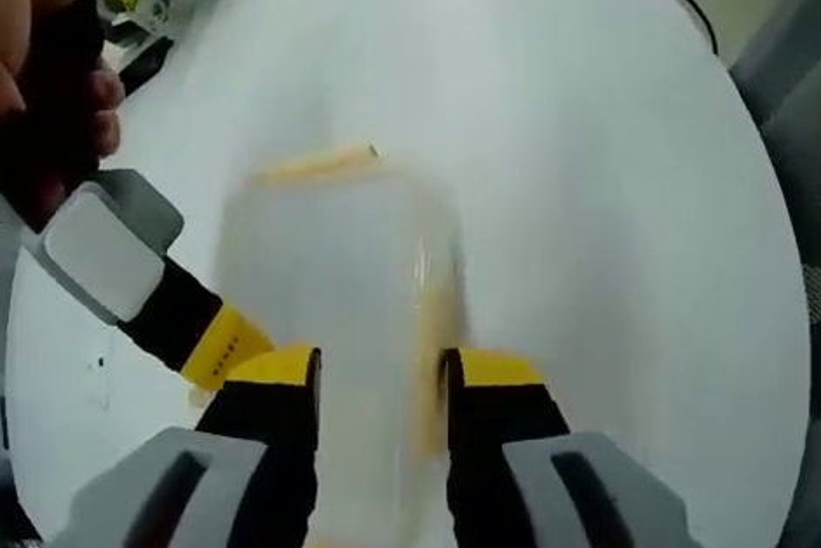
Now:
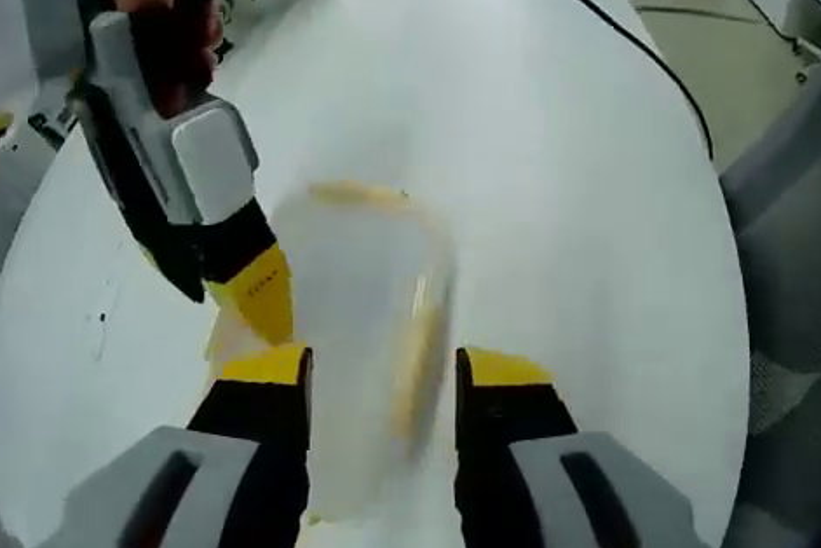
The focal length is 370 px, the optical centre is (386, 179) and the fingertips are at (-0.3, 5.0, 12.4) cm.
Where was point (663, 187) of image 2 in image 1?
[670, 92]
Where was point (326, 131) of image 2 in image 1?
[280, 105]
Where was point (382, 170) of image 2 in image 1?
[346, 132]
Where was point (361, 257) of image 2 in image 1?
[341, 236]
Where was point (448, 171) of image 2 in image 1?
[421, 117]
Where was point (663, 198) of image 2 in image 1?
[673, 104]
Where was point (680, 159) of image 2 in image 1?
[679, 59]
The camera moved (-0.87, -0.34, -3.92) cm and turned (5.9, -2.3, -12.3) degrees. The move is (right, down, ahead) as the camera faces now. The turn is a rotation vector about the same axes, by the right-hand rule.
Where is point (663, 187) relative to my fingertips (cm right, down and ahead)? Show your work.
Same point in image 1: (670, 92)
Lens distortion: too large to triangulate
Depth ≈ 21.9 cm
Right of the camera ≈ 20.7 cm
Down from the camera ≈ 0.6 cm
Offset = (right, down, depth) - fingertips = (20.7, 0.6, 21.9) - (-0.3, 5.0, 12.4) = (21.0, -4.4, 9.5) cm
Would the fingertips close on that exact spot? no
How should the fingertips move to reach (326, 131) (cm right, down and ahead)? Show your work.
Same point in image 1: (280, 105)
Lens distortion: too large to triangulate
Depth ≈ 35.8 cm
Right of the camera = (x - centre x) * depth / focal length = (326 - 386) * 35.8 / 370 = -5.8 cm
Down from the camera = (y - centre y) * depth / focal length = (131 - 179) * 35.8 / 370 = -4.6 cm
Offset = (right, down, depth) - fingertips = (-5.8, -4.6, 35.8) - (-0.3, 5.0, 12.4) = (-5.5, -9.6, 23.4) cm
Would the fingertips close on that exact spot? no
